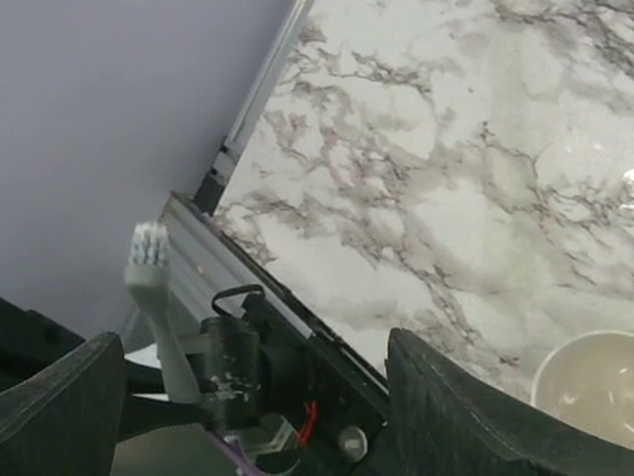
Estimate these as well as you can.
Prompt: depth of pixel (x=473, y=396)
(Unit: metres)
Response: about 0.097 metres

Prompt: Which lies at the greater depth: pixel (x=383, y=305) or pixel (x=452, y=407)?
Response: pixel (x=383, y=305)

Prompt: depth check: pixel (x=190, y=24) beyond pixel (x=593, y=161)? Yes or no?
Response: yes

Prompt: Tell me which of pixel (x=13, y=197) and pixel (x=105, y=340) is more distant from the lens.
Response: pixel (x=13, y=197)

